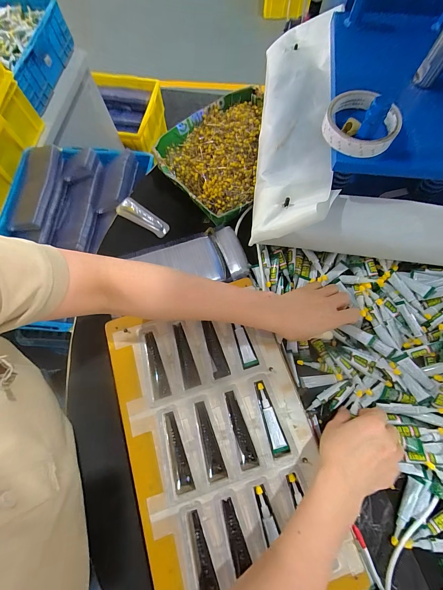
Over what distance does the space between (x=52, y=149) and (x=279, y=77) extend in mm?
600

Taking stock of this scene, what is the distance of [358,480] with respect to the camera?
26.6 centimetres

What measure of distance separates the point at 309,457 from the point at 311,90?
22.48 inches

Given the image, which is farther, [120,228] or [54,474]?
[120,228]

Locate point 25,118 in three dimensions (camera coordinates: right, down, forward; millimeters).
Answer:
(-547, -493, 738)

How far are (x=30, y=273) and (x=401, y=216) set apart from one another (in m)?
0.457

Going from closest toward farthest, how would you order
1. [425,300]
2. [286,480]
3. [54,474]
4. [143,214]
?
[54,474] < [286,480] < [425,300] < [143,214]

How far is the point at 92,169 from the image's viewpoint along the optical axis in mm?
686

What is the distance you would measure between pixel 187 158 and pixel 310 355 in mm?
406

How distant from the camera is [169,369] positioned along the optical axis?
363 millimetres

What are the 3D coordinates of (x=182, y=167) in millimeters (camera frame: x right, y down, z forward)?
(-72, -234, 486)

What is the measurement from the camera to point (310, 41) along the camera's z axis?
1.582 feet

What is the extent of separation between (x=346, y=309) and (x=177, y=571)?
0.369 m

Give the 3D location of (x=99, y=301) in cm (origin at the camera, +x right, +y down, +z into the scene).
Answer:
(-13.1, 0.7, 28.5)

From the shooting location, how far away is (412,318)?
377mm

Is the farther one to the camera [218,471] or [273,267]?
[273,267]

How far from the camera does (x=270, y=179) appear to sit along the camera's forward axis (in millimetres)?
408

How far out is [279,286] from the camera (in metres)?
0.422

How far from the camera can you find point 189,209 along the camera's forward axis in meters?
0.484

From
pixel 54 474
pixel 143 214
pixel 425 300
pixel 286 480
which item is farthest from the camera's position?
pixel 143 214

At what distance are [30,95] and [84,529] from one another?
1.077m

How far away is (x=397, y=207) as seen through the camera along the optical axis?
1.237 ft

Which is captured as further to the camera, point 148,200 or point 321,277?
point 148,200
